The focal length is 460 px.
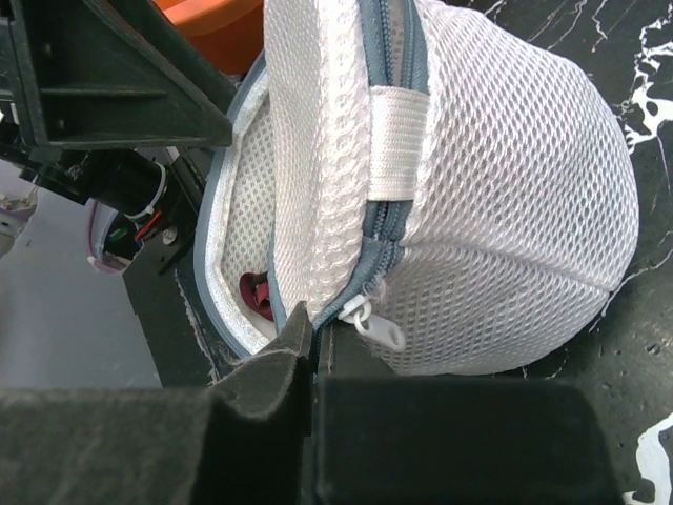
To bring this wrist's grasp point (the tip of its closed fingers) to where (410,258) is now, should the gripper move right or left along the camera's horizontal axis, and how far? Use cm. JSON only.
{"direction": "right", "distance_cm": 2.4}

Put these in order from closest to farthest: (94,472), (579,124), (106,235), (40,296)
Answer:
(94,472)
(579,124)
(106,235)
(40,296)

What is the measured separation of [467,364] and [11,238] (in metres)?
0.767

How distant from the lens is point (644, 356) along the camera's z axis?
0.200m

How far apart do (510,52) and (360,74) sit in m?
0.064

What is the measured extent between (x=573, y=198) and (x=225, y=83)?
204mm

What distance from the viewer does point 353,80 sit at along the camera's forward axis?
0.107 meters

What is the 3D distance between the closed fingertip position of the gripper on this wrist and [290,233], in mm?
65

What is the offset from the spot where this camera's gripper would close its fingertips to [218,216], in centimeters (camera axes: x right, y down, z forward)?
(-5.4, -3.7, 8.1)

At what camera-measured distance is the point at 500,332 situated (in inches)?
6.29

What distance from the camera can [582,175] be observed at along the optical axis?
0.151m

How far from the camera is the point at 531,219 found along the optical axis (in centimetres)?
13.9

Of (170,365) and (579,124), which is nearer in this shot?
(579,124)

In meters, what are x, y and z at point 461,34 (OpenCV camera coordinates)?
(0.036, -0.062, 0.130)

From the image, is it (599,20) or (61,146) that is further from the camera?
(599,20)

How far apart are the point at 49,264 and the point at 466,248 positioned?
0.616 m

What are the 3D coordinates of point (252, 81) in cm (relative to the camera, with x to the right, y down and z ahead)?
(-4.2, -8.6, 23.0)

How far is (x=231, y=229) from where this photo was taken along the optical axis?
0.760ft

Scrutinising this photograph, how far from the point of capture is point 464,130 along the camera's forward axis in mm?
118

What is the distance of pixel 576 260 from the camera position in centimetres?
15.6

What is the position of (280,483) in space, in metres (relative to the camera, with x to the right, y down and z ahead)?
(-0.007, 0.030, 0.058)

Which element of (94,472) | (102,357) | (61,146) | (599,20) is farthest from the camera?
(102,357)

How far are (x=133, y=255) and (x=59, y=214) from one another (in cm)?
23.4

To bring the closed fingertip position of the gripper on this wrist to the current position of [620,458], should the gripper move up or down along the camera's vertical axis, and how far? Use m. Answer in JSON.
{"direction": "down", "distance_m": 0.070}

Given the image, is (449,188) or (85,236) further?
(85,236)

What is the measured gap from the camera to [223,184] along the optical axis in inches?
9.14

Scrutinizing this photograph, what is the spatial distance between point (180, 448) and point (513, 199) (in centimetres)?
12.3
